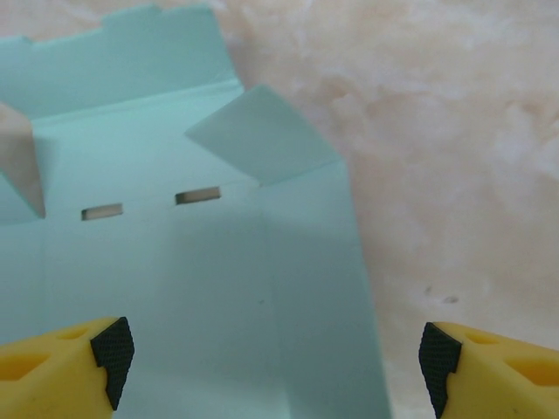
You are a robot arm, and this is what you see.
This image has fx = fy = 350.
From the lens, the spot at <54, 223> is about 15.6 cm away.
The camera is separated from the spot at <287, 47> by 17.5 cm.
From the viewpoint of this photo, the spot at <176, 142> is 16.4 cm away.
